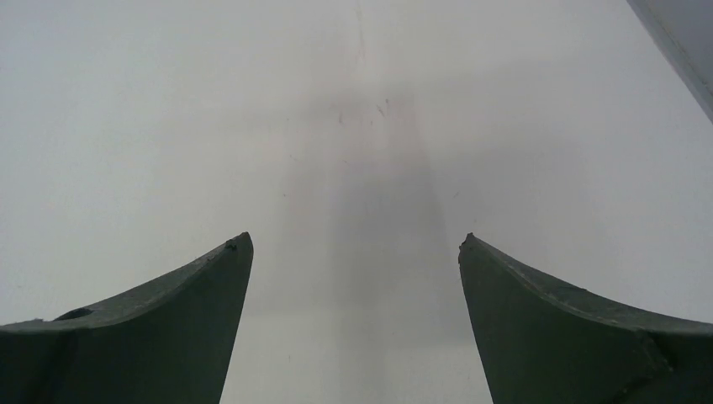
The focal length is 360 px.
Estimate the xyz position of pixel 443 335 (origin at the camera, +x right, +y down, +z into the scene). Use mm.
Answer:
(46, 73, 200)

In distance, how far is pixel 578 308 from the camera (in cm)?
7.8

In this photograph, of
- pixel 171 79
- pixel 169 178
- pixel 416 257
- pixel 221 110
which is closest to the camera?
pixel 416 257

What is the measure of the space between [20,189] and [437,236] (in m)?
0.319

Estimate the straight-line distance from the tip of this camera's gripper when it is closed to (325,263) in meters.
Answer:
0.082

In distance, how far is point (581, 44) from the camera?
11.36 inches

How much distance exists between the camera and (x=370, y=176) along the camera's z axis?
25.2cm

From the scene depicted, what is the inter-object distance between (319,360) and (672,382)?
17.3cm

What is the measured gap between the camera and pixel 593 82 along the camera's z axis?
0.269 metres

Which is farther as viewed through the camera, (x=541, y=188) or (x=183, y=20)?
(x=183, y=20)

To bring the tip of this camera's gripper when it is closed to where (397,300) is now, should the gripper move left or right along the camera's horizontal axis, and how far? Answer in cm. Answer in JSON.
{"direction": "right", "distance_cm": 2.4}

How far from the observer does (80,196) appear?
0.271m

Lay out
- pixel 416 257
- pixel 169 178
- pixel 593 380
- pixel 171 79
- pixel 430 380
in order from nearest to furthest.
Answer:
pixel 593 380, pixel 430 380, pixel 416 257, pixel 169 178, pixel 171 79

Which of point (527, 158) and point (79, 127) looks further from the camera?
point (79, 127)

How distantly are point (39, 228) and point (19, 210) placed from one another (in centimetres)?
2.8

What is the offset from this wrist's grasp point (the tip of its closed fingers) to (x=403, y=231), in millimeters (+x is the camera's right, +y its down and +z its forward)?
(29, 2, 81)

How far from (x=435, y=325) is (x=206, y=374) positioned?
13.3 cm

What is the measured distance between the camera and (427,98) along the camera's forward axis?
0.917ft

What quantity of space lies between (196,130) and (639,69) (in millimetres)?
345

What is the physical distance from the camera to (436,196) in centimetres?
23.9

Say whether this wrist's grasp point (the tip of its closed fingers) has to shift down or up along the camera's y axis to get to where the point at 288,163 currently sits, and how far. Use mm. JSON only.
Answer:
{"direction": "up", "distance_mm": 45}

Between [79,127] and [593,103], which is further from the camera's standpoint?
[79,127]

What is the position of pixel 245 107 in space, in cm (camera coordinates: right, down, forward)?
(-9.4, -7.7, 29.6)

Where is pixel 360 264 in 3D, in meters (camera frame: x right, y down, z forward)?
(0.000, 0.038, 0.223)

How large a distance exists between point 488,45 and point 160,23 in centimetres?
31.8

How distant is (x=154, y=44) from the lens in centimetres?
34.8

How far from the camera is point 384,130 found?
0.884ft
